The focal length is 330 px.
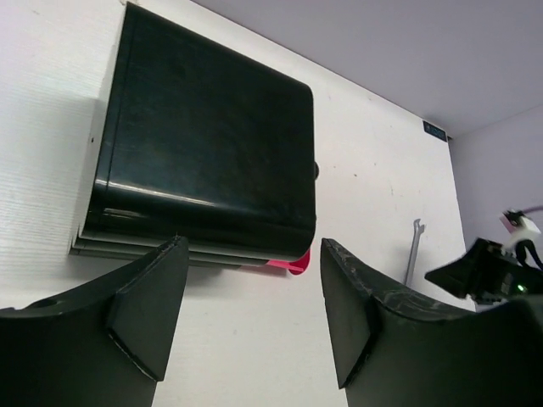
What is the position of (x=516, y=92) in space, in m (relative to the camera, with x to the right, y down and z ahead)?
(0.563, -0.256, 0.738)

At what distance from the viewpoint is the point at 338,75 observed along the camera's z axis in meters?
0.69

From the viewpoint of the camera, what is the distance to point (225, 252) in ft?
0.93

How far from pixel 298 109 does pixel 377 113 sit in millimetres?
472

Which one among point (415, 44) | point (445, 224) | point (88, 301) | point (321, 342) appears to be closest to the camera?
point (88, 301)

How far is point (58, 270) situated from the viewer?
343 mm

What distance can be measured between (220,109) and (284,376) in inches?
14.63

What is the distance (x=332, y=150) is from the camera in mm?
623

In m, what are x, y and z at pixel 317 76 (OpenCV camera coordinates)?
(0.103, -0.254, 0.648)

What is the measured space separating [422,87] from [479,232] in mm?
411

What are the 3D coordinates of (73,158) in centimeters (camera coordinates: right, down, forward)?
(-21.8, -5.4, 37.5)

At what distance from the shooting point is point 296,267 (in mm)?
463

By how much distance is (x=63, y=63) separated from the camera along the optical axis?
39.2 cm

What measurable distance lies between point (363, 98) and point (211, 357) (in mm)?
590

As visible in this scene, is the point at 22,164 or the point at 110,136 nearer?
the point at 110,136

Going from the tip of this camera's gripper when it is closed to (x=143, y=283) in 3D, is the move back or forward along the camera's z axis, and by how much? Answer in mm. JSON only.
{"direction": "back", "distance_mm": 53}

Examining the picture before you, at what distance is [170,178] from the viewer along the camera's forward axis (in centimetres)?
24.1

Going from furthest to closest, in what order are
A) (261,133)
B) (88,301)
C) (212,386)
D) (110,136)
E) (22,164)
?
(212,386) → (22,164) → (261,133) → (110,136) → (88,301)

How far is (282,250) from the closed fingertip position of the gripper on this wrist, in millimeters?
153

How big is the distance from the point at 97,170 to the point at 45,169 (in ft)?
0.63

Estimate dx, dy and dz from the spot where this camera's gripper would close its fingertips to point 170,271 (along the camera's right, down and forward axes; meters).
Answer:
(-0.030, 0.007, -0.027)

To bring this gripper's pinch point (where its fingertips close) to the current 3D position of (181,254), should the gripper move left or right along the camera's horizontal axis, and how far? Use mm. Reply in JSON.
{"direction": "left", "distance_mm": 29}

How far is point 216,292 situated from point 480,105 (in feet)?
2.51

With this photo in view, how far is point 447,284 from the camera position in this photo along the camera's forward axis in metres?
0.55

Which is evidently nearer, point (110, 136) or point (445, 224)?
point (110, 136)

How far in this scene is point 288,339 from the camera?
1.567ft

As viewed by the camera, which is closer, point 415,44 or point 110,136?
point 110,136
